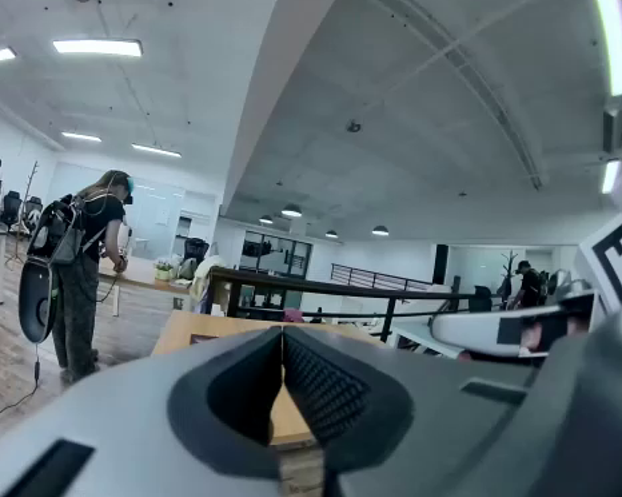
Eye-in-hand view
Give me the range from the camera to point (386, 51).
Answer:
About 1.668 meters
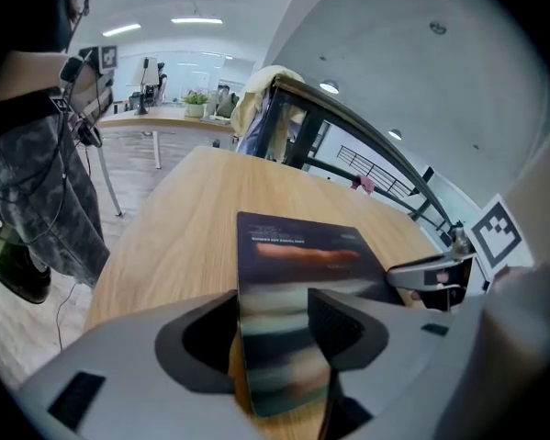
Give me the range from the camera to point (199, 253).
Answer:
About 0.115 meters
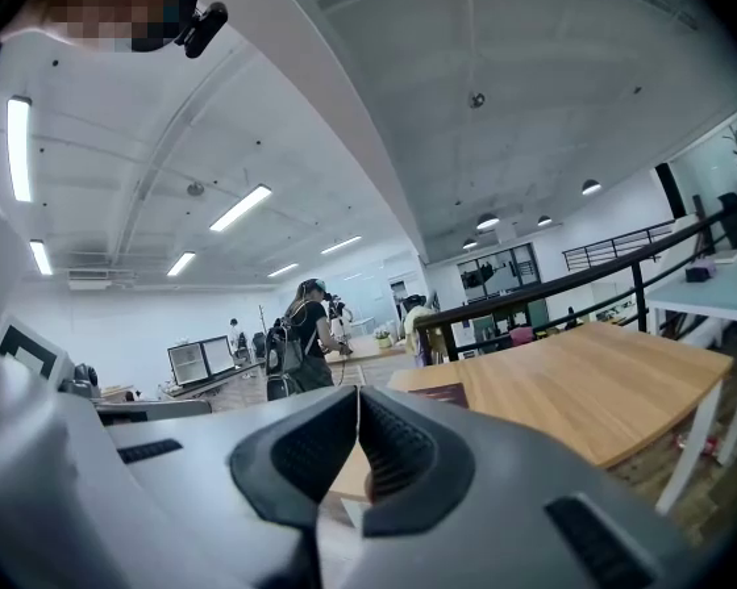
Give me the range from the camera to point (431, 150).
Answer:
About 2.998 meters
